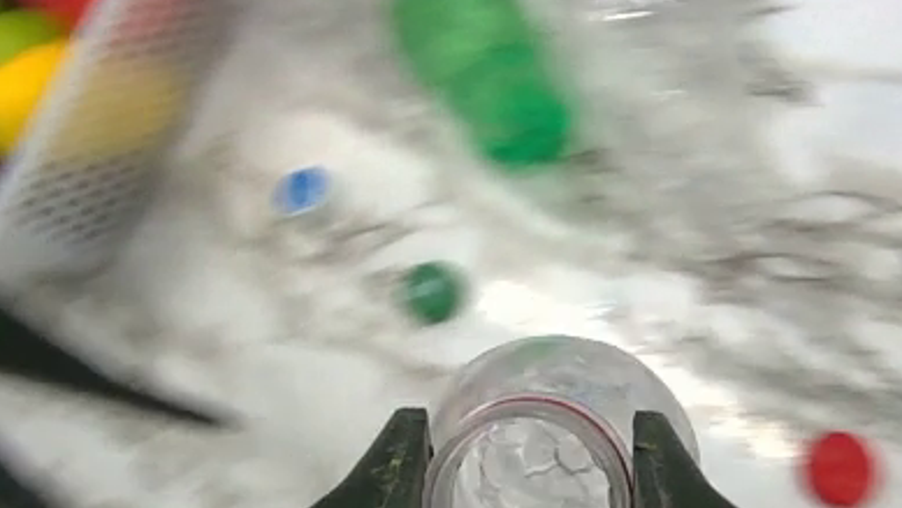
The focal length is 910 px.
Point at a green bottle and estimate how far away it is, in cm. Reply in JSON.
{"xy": [469, 42], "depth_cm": 36.8}
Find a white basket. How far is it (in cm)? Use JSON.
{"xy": [63, 202], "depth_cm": 47.5}
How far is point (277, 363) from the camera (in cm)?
48.1
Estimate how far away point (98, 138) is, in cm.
48.3
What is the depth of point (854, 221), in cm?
41.1
